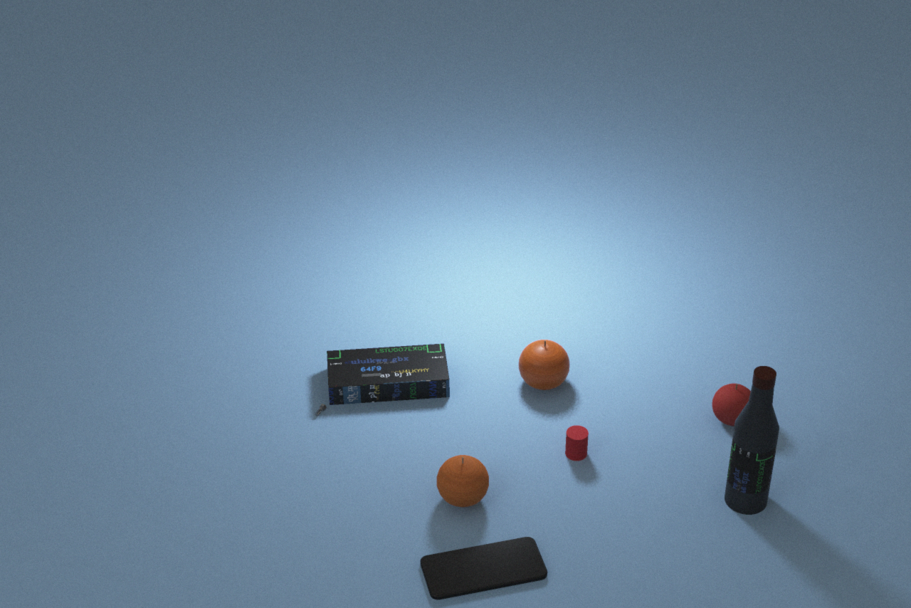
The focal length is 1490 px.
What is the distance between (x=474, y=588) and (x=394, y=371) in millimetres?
438

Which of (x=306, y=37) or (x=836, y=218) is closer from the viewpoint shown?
(x=836, y=218)

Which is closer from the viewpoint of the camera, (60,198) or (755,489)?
(755,489)

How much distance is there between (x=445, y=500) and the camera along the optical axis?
2084mm

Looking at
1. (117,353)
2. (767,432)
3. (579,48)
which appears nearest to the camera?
(767,432)

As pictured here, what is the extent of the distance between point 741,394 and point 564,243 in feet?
1.77

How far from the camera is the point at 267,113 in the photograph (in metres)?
3.02

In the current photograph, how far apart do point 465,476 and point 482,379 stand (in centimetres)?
29.6

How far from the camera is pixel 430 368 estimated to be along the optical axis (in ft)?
7.54

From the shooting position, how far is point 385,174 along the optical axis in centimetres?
282.7

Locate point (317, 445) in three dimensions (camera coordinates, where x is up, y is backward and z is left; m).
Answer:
(-0.209, -2.210, 0.205)

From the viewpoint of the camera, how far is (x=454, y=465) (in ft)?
6.80

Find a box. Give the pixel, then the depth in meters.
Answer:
(387, 374), 2.286 meters

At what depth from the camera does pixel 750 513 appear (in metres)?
2.09

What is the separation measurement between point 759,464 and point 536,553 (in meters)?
0.33

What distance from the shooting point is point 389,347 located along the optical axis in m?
2.34

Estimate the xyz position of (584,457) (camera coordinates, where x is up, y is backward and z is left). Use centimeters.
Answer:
(-22.4, -218.2, -18.9)

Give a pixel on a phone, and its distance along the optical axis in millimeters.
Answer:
(482, 567), 1999 millimeters

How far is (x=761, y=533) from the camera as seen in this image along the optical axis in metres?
2.06
